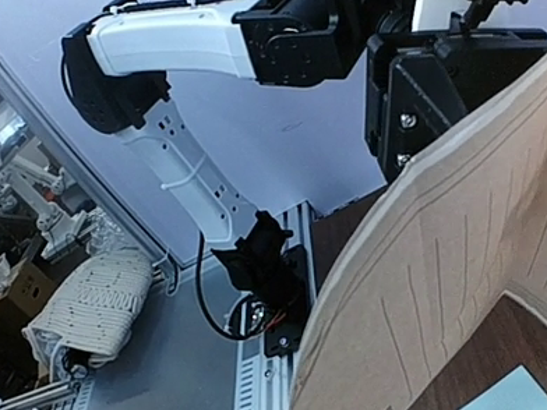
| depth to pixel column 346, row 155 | 79 cm |
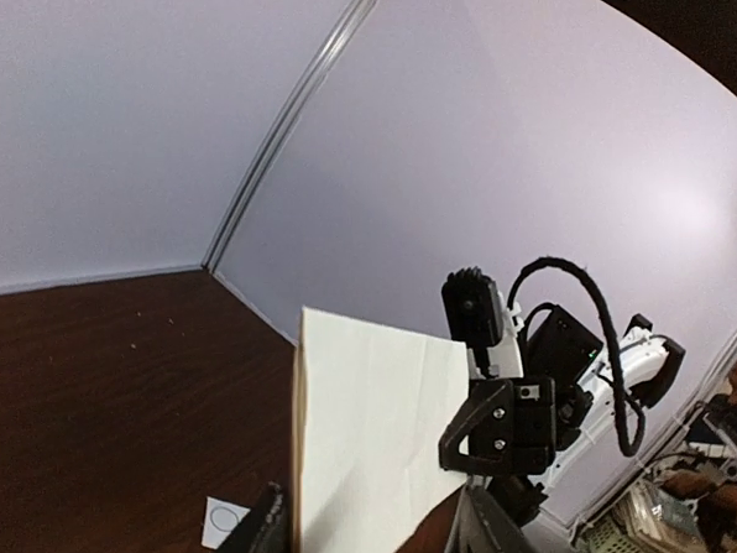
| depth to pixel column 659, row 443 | 63 cm |
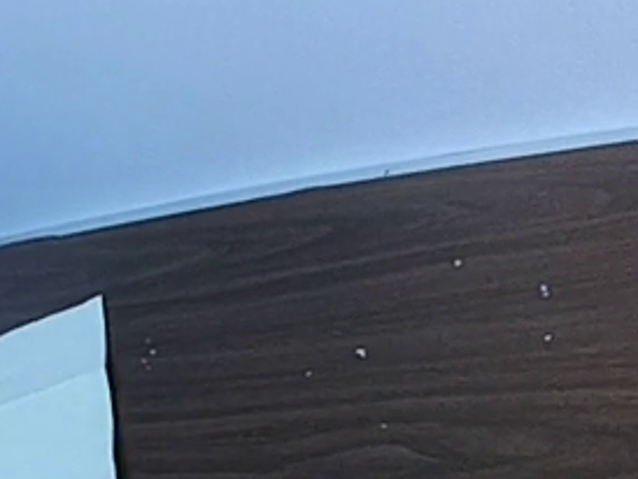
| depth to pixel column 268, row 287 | 51 cm |
